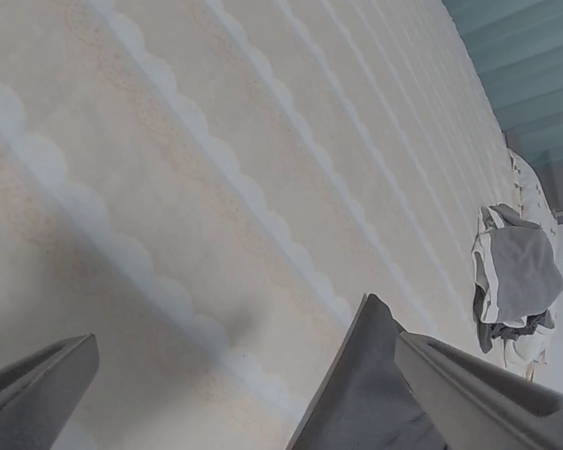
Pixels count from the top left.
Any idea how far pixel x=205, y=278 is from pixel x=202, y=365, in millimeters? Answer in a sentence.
They're about 44 mm apart.
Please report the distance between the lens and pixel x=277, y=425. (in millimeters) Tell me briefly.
Maybe 184 mm.
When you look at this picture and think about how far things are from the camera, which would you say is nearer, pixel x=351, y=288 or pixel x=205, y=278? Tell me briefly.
Pixel x=205, y=278, by the look of it.
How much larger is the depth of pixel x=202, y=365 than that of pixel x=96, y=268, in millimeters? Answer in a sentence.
Depth difference is 31 mm.
